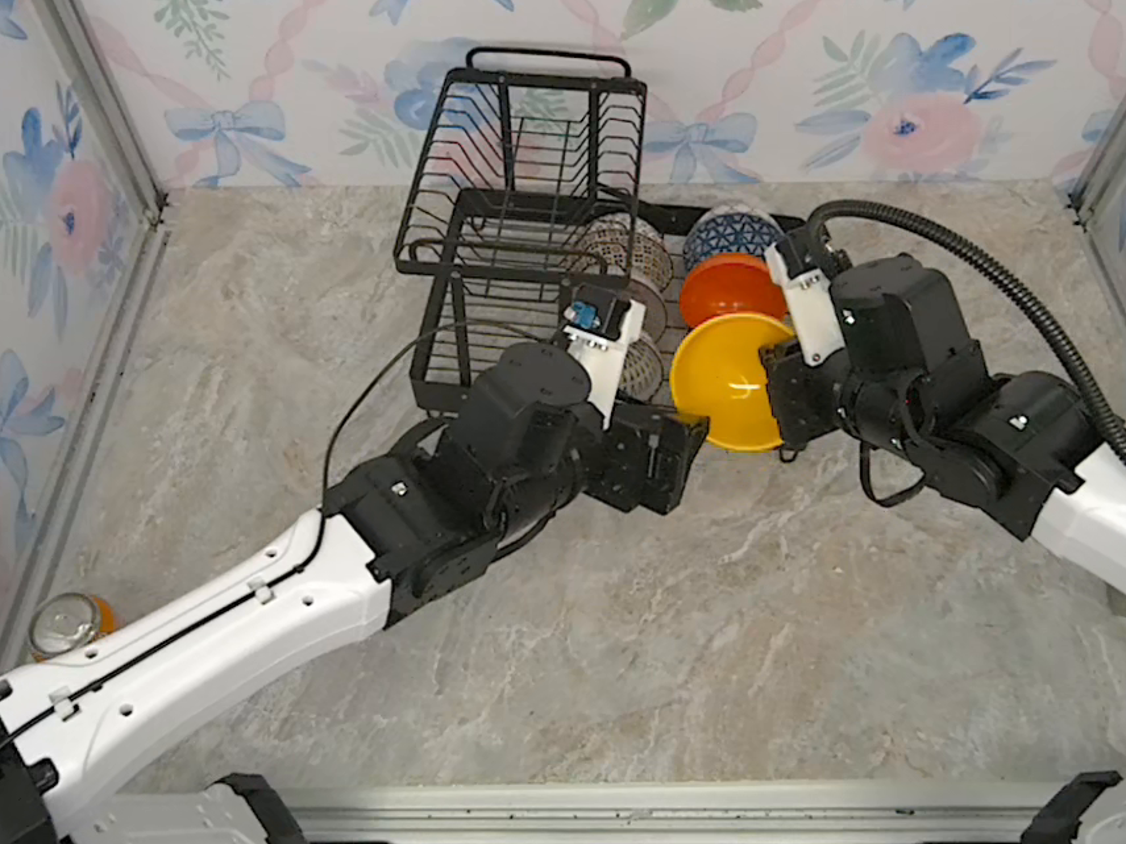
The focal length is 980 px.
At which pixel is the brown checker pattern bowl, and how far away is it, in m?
(639, 250), 1.113 m
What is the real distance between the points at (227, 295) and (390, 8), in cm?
37.5
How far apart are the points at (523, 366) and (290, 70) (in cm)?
69.8
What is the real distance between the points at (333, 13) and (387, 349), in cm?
37.2
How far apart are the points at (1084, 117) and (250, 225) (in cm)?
101.9
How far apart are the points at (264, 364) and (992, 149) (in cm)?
90.9
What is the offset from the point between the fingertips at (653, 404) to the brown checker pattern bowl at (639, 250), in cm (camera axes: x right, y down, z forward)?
1.6, -13.5, 35.7
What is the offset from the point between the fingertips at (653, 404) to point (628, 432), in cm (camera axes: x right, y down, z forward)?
-2.6, 0.7, -10.7
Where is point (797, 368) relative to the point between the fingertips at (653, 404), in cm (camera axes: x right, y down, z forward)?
9.3, -3.3, -7.2
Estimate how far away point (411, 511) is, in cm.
54.4
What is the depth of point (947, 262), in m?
1.18
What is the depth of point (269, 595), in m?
0.49
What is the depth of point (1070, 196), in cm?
126.1
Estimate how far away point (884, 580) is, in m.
0.92
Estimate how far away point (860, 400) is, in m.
0.63
